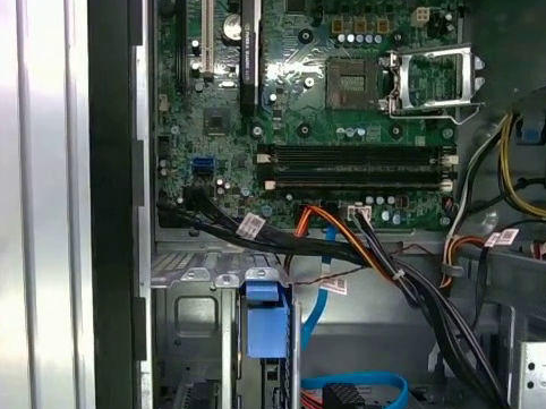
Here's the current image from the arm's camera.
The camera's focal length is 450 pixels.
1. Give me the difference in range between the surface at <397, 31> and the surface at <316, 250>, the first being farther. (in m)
0.063
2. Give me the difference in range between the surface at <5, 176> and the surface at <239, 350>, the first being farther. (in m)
0.139
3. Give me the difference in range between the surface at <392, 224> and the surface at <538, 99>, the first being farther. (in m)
0.057
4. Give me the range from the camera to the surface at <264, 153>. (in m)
0.353
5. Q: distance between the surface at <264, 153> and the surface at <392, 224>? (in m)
0.124
